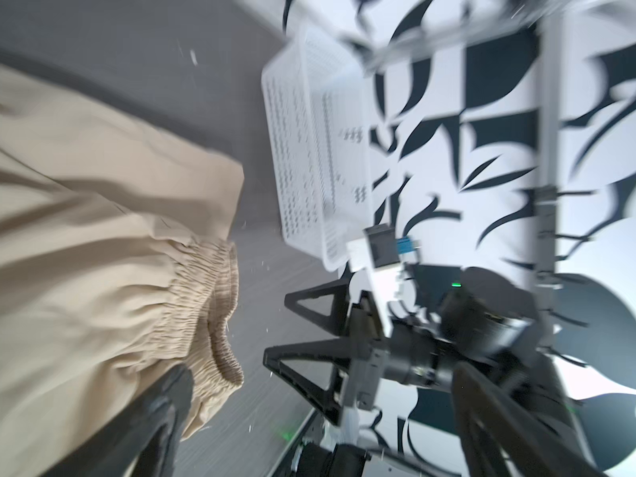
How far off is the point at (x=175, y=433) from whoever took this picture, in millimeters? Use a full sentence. Measured from the camera, the point at (x=175, y=433) is 88 millimeters away.
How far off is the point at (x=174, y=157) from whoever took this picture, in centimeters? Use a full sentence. The point at (x=174, y=157) lies at roughly 30 centimeters from the camera.
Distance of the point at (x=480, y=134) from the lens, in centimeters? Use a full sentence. Along the camera's viewing axis, the point at (x=480, y=134) is 58 centimeters out.
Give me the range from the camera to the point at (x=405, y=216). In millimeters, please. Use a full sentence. The z-distance from the camera to the point at (x=405, y=216) is 686 millimeters.
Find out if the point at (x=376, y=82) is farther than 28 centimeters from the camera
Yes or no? yes
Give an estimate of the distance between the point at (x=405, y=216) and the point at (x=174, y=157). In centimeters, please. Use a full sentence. As the crow flies, the point at (x=405, y=216) to the point at (x=174, y=157) is 55 centimeters.
